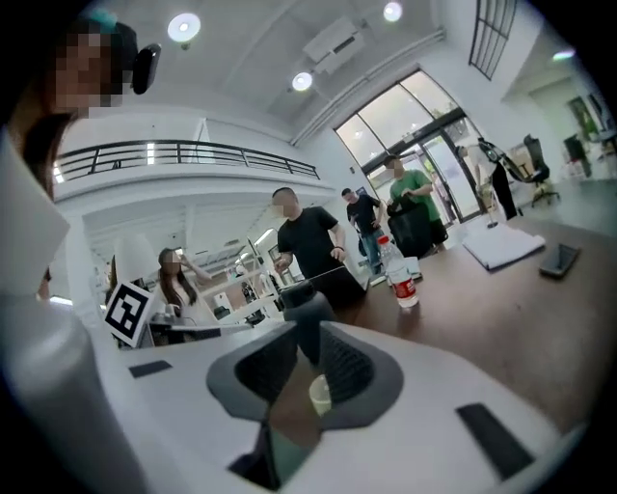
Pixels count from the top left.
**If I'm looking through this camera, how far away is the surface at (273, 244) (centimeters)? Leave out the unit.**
568.0

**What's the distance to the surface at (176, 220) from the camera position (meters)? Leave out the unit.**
2.010

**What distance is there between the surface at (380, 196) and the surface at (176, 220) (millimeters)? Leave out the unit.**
4826

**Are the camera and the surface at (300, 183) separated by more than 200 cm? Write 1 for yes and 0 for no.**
1

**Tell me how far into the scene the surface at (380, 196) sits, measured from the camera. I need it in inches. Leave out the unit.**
149.2

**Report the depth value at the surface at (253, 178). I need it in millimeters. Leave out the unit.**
2188

